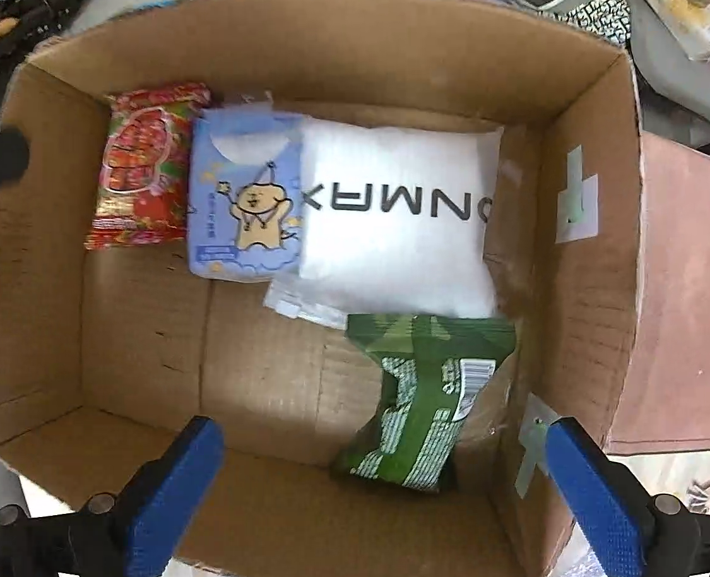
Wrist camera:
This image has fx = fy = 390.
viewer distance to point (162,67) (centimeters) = 17.8
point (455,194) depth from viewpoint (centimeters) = 17.9
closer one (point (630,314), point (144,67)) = point (630,314)
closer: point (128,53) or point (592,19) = point (128,53)
